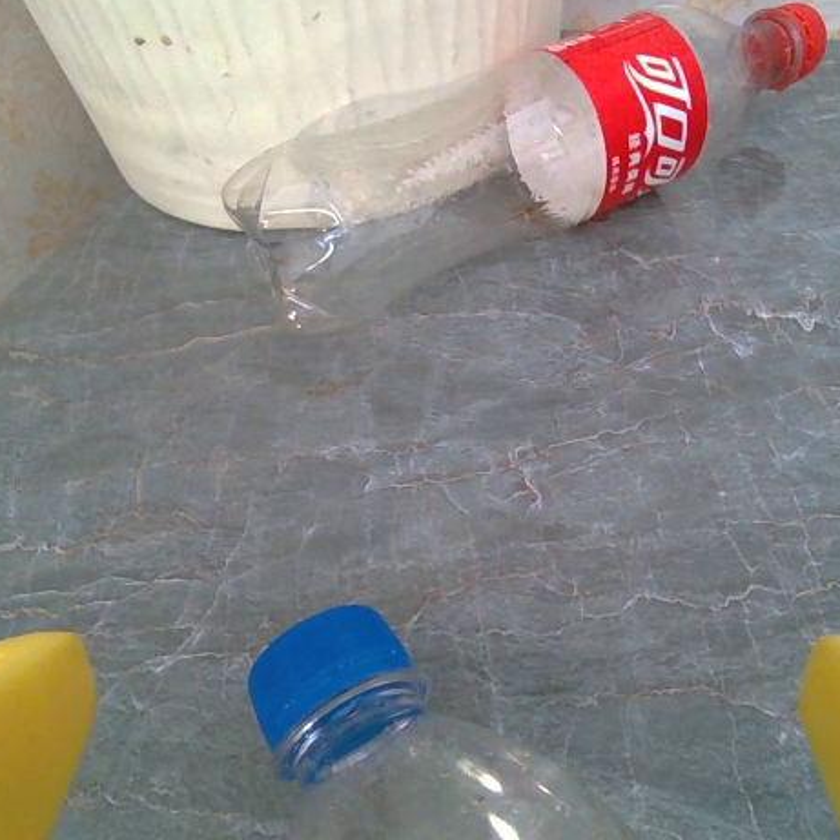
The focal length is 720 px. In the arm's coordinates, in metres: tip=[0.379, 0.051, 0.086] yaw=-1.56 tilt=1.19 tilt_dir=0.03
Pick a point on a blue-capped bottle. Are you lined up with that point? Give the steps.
Blue-capped bottle: at (341, 695)
Going straight down, the gripper lands at: (474, 813)
Gap right in the picture ≈ -0.022 m
Gap up in the picture ≈ 0.009 m
Picture right, in the arm's axes = (cos(yaw), sin(yaw)) = (cos(-1.56), sin(-1.56)) = (0.011, -1.000)
Picture up, in the arm's axes = (-sin(yaw), cos(yaw)) = (1.000, 0.011)
Move = gap right × picture right + gap up × picture up = -0.022 × (0.011, -1.000) + 0.009 × (1.000, 0.011) = (0.009, 0.022) m
Goal = tip + move = (0.379, 0.051) + (0.009, 0.022) = (0.388, 0.073) m
Distance to move = √(0.009² + 0.022²) = 0.024 m
Lined up (within 0.02 m)? 0.024 ≥ 0.02, so no
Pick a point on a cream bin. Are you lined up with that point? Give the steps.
Cream bin: at (283, 57)
Going straight down, the gripper lands at: (474, 813)
Gap right in the picture ≈ -0.054 m
Gap up in the picture ≈ 0.205 m
Picture right, in the arm's axes = (cos(yaw), sin(yaw)) = (cos(-1.56), sin(-1.56)) = (0.011, -1.000)
Picture up, in the arm's axes = (-sin(yaw), cos(yaw)) = (1.000, 0.011)
Move = gap right × picture right + gap up × picture up = -0.054 × (0.011, -1.000) + 0.205 × (1.000, 0.011) = (0.204, 0.056) m
Goal = tip + move = (0.379, 0.051) + (0.204, 0.056) = (0.583, 0.107) m
Distance to move = √(0.204² + 0.056²) = 0.212 m
Lined up (within 0.02 m)? 0.212 ≥ 0.02, so no
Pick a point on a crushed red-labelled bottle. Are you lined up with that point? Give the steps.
Crushed red-labelled bottle: at (565, 139)
Going straight down, the gripper lands at: (474, 813)
Gap right in the picture ≈ 0.039 m
Gap up in the picture ≈ 0.192 m
Picture right, in the arm's axes = (cos(yaw), sin(yaw)) = (cos(-1.56), sin(-1.56)) = (0.011, -1.000)
Picture up, in the arm's axes = (-sin(yaw), cos(yaw)) = (1.000, 0.011)
Move = gap right × picture right + gap up × picture up = 0.039 × (0.011, -1.000) + 0.192 × (1.000, 0.011) = (0.192, -0.037) m
Goal = tip + move = (0.379, 0.051) + (0.192, -0.037) = (0.571, 0.014) m
Distance to move = √(0.192² + (-0.037)²) = 0.196 m
Lined up (within 0.02 m)? 0.196 ≥ 0.02, so no
